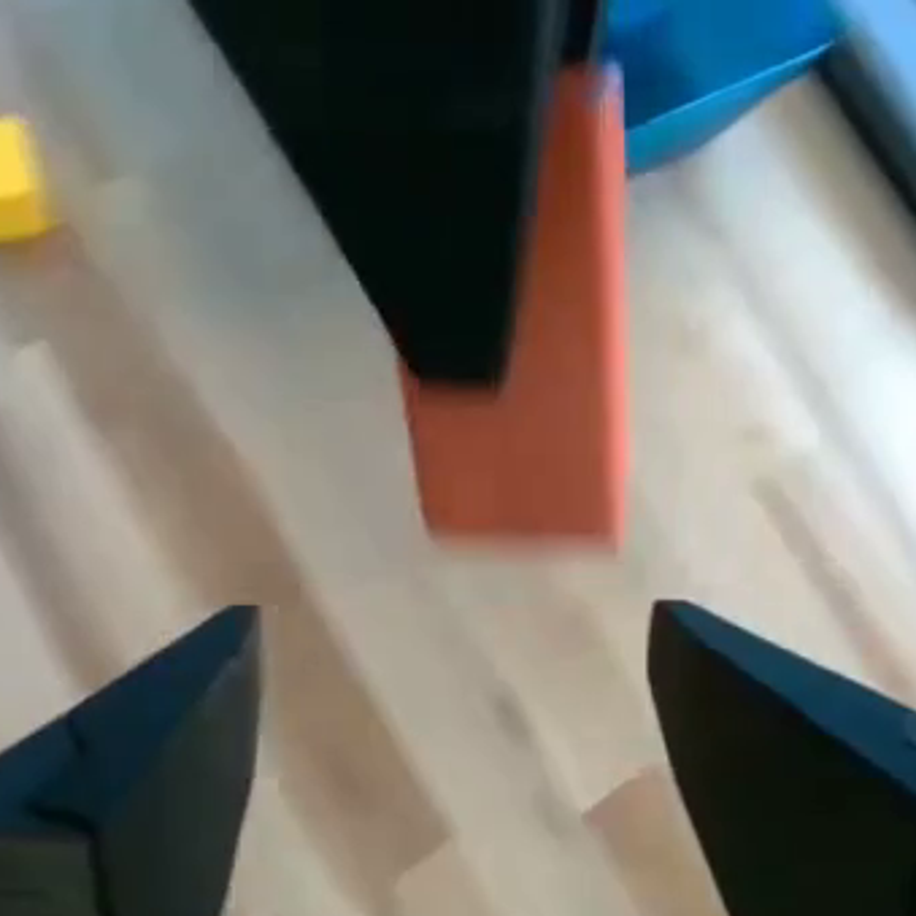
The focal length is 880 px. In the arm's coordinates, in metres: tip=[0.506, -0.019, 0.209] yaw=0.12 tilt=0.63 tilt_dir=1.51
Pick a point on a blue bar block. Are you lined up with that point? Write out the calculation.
Blue bar block: pixel (709, 52)
Going straight down, the gripper lands at: (331, 688)
Error right in the image ≈ 0.155 m
Error up in the image ≈ 0.267 m
Image right, in the arm's axes = (cos(yaw), sin(yaw)) = (cos(0.12), sin(0.12)) = (0.993, 0.120)
Image up, in the arm's axes = (-sin(yaw), cos(yaw)) = (-0.120, 0.993)
Move = error right * image right + error up * image up = 0.155 * (0.993, 0.120) + 0.267 * (-0.120, 0.993) = (0.122, 0.284) m
Target = tip + move = (0.506, -0.019) + (0.122, 0.284) = (0.628, 0.265) m
Distance to move = sqrt(0.122^2 + 0.284^2) = 0.309 m
Lined up (within 0.02 m)? 0.309 >= 0.02, so no
